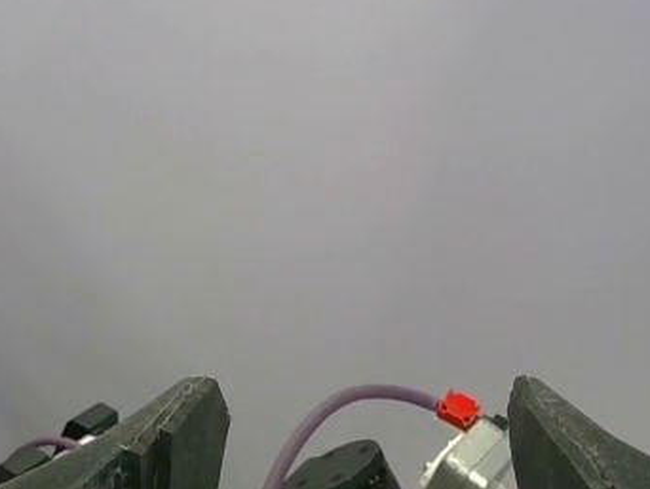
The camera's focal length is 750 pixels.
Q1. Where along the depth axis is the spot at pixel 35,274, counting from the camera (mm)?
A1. 753 millimetres

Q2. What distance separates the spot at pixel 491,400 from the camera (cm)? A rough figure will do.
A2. 81 centimetres

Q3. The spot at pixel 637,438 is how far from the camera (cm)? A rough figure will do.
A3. 83 centimetres

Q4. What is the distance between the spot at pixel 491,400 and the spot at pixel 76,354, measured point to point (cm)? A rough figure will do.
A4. 44 centimetres

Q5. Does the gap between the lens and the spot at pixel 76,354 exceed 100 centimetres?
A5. no

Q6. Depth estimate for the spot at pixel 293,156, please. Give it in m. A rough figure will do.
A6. 0.75 metres

